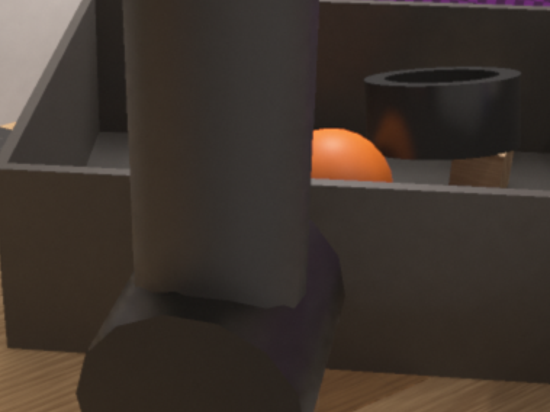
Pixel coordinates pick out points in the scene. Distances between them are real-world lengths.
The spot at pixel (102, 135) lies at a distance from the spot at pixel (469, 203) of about 39 centimetres.
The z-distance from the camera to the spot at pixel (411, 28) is 86 centimetres.
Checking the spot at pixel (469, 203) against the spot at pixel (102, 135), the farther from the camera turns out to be the spot at pixel (102, 135).
